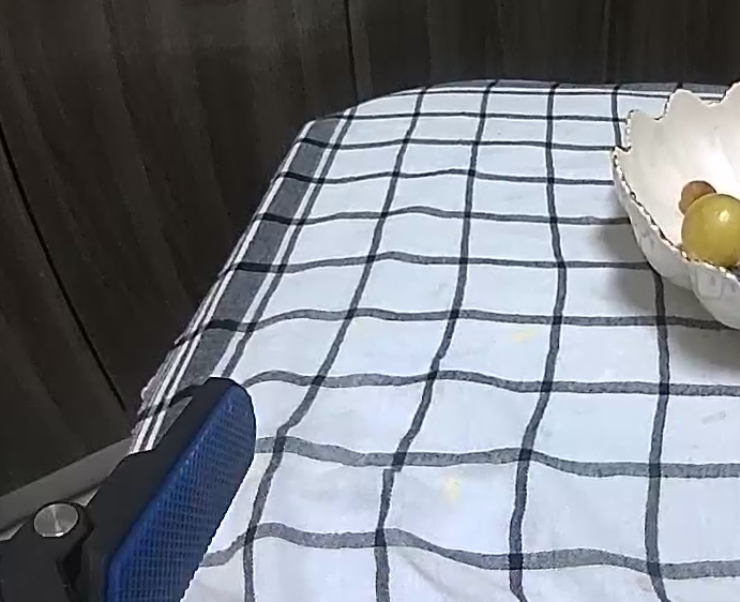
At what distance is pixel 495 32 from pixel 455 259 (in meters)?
0.50

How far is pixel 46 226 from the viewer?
0.63 metres

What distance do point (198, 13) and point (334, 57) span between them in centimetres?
17.2

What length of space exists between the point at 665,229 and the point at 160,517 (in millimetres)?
393

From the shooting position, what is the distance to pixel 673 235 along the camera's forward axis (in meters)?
0.40

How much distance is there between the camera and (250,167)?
722 mm

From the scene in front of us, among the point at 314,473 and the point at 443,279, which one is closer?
the point at 314,473

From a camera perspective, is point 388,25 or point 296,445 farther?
point 388,25

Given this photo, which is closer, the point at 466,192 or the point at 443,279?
the point at 443,279

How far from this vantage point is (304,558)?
273 mm

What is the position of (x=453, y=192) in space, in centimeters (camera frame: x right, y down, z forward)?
(6.2, -8.0, 48.1)

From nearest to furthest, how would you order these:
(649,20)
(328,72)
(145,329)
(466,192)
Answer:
(466,192) → (328,72) → (145,329) → (649,20)

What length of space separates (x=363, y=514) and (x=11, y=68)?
51.0cm

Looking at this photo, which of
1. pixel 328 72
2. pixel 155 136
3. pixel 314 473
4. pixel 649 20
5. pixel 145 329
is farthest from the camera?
pixel 649 20

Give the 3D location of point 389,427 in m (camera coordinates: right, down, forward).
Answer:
(0.008, 0.064, 0.327)

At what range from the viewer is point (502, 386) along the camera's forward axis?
336 mm

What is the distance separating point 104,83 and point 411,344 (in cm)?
42.6

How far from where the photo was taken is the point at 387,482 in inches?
11.82

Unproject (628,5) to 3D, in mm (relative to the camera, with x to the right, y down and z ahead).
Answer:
(370, -430, 838)

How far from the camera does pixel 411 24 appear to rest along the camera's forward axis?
0.73m

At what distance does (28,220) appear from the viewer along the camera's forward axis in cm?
61.5

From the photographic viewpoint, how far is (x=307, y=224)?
469mm

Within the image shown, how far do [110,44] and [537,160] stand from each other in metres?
0.41
